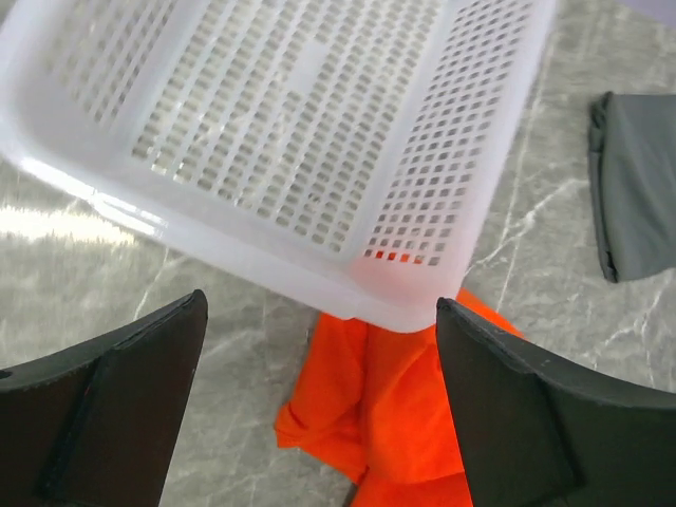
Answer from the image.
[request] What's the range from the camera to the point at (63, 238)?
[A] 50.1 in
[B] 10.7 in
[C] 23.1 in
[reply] [B]
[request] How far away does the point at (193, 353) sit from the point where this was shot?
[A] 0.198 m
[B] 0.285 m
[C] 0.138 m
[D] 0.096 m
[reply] [C]
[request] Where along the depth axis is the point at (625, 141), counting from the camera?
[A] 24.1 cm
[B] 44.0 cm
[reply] [B]
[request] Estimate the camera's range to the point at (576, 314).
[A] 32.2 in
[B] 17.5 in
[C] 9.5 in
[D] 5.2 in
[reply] [B]
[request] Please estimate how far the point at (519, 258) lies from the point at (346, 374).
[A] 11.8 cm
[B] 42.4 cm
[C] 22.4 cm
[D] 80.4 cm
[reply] [C]
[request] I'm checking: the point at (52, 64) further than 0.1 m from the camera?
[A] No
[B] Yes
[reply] [B]
